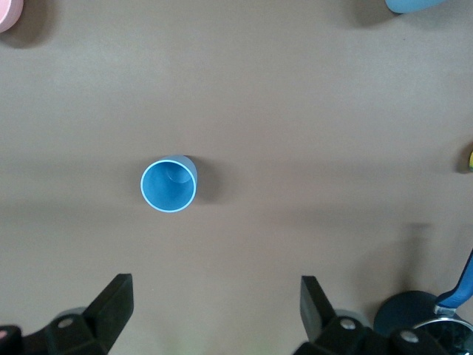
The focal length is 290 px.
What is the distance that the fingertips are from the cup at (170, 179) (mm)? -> 363mm
